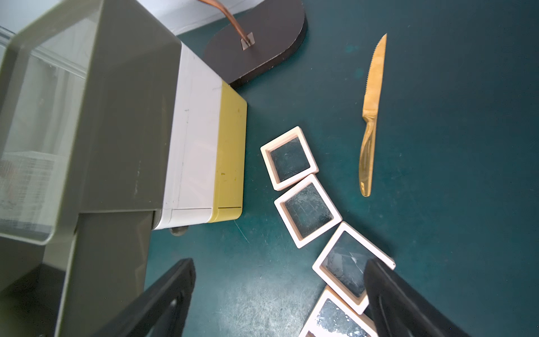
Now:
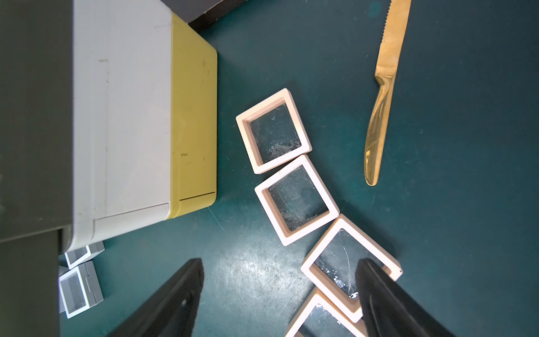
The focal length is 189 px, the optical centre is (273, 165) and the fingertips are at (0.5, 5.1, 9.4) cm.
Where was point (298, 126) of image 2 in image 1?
[308, 153]
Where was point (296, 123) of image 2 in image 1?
[306, 151]
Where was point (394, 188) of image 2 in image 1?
[384, 199]
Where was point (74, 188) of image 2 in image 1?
[165, 186]
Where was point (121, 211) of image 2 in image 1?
[185, 207]
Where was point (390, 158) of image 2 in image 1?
[379, 175]
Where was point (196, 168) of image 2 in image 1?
[230, 185]
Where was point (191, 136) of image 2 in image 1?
[228, 160]
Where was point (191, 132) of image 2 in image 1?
[228, 158]
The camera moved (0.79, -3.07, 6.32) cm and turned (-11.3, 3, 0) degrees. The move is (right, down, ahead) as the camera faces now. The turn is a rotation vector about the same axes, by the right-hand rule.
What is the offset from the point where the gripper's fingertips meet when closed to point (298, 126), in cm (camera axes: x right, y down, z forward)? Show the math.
In image 1: (308, 153)
Lens distortion: small, but non-square pixels can throw off triangulation
Depth ≈ 20.8 cm
Right of the camera ≈ 2.8 cm
Down from the camera ≈ -4.0 cm
From the fingertips = (right, down, depth) − fingertips = (2.8, -4.0, 20.8) − (0.5, 5.1, 9.4) = (2.3, -9.1, 11.4) cm
Between the fingers? no
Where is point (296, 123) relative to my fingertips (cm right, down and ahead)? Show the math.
In image 1: (306, 151)
Lens distortion: small, but non-square pixels can throw off triangulation
Depth ≈ 21.0 cm
Right of the camera ≈ 2.5 cm
Down from the camera ≈ -4.2 cm
From the fingertips = (right, down, depth) − fingertips = (2.5, -4.2, 21.0) − (0.5, 5.1, 9.4) = (2.0, -9.3, 11.6) cm
Between the fingers? no
